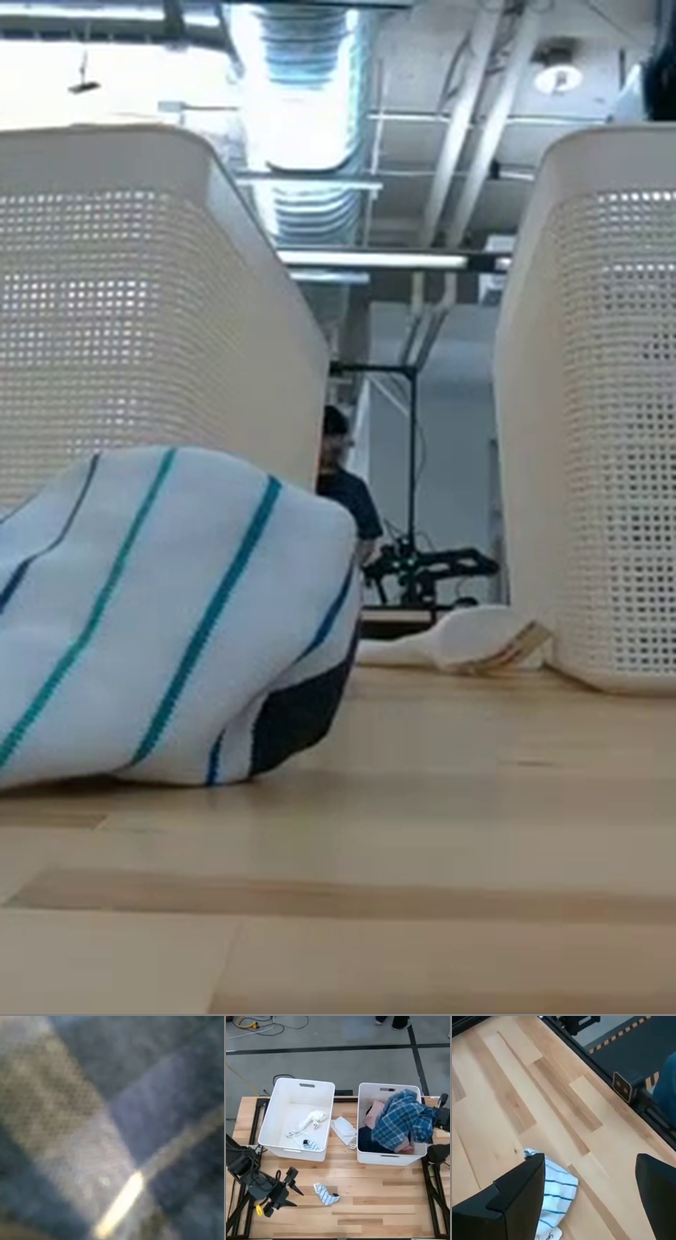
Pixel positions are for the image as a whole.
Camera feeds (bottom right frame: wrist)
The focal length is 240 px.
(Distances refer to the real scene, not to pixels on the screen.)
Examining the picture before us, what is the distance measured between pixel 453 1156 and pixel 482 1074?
0.615 feet

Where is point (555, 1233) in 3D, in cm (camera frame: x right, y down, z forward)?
(-1.2, 14.0, 32.2)

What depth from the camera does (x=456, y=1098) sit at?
0.495 m

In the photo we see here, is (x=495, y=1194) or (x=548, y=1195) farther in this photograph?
(x=548, y=1195)

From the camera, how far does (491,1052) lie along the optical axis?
0.546m

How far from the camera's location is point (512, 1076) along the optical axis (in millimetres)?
493

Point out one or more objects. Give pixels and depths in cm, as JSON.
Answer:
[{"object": "sock", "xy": [549, 1199], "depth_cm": 30.5}]

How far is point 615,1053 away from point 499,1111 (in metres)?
1.255

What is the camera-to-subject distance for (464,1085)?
509mm

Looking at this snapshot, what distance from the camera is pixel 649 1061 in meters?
1.443

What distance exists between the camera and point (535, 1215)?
0.287ft

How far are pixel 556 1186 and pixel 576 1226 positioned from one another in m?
0.060

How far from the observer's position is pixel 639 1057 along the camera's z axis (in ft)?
4.830

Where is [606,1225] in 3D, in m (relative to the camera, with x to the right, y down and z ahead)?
(0.056, 0.128, 0.317)

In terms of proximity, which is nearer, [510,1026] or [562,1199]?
[562,1199]

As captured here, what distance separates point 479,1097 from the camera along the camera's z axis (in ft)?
1.583

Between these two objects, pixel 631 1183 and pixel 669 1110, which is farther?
pixel 669 1110

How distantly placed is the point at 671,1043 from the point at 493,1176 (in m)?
1.469
